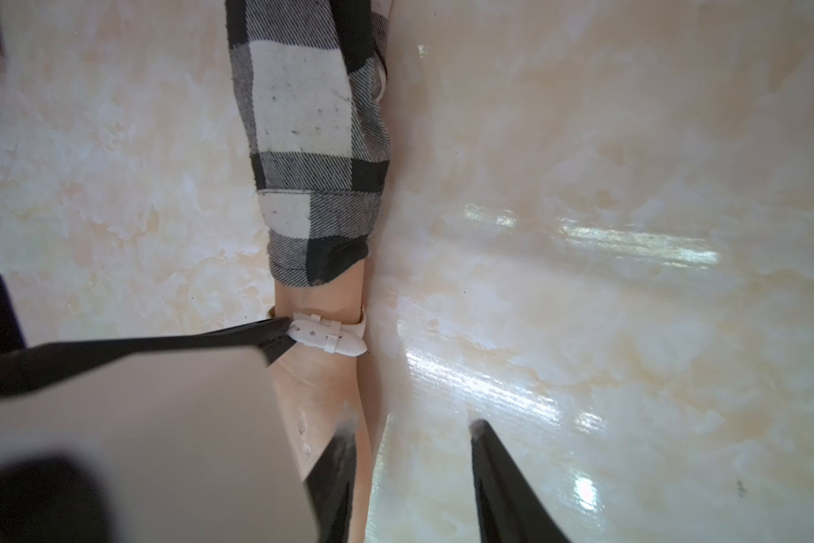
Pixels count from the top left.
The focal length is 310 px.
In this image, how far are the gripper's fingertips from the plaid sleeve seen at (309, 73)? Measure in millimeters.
That's about 134 millimeters.

